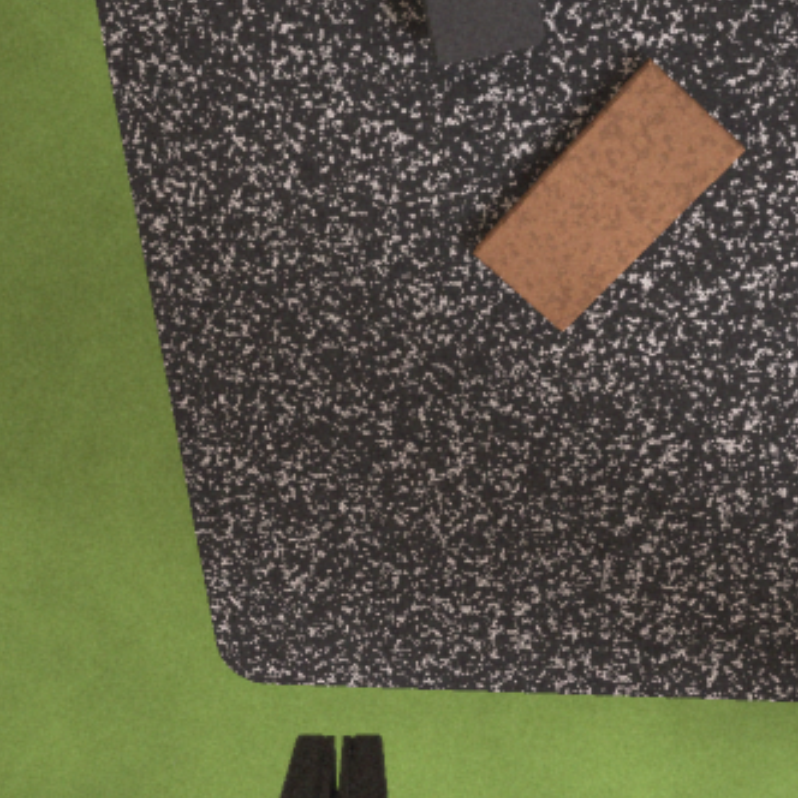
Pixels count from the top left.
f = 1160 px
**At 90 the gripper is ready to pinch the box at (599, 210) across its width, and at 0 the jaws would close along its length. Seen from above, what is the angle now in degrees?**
50

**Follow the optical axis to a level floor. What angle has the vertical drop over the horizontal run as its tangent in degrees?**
65

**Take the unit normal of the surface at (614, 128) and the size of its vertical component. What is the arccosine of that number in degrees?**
1

